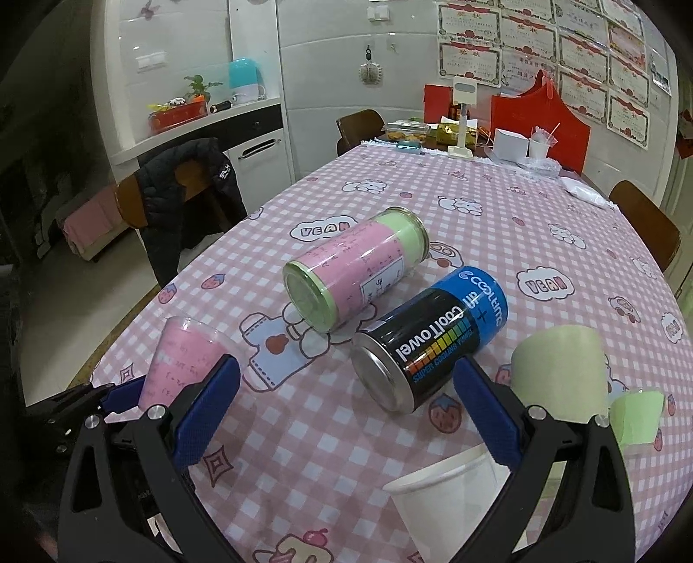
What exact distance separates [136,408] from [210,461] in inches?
3.83

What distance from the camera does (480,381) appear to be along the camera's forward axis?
88mm

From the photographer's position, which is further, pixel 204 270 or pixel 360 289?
pixel 204 270

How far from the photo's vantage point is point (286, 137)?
135.0 cm

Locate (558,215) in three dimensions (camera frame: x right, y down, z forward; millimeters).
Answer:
(419, -130, 390)

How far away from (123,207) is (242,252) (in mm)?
599

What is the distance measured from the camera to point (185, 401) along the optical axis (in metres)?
0.073

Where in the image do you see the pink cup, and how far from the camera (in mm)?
[182,364], 132 mm

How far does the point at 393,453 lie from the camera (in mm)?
154

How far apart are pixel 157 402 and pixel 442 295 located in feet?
0.635

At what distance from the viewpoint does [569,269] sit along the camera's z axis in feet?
0.911

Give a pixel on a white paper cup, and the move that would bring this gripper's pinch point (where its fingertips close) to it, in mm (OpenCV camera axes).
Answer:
(446, 498), offset (43, 57, -48)

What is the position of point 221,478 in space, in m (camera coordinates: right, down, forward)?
(-0.089, 0.139, 0.137)

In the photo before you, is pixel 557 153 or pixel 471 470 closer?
pixel 471 470

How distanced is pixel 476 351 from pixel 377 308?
0.107 meters

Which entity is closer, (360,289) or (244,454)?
(244,454)

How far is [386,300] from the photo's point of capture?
0.261 m

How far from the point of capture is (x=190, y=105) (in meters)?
0.815

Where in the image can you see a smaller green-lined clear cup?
(637, 422)

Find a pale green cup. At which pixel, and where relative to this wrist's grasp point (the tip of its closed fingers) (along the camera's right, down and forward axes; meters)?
(563, 373), offset (0.127, 0.017, -0.018)

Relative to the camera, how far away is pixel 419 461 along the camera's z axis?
0.481 feet
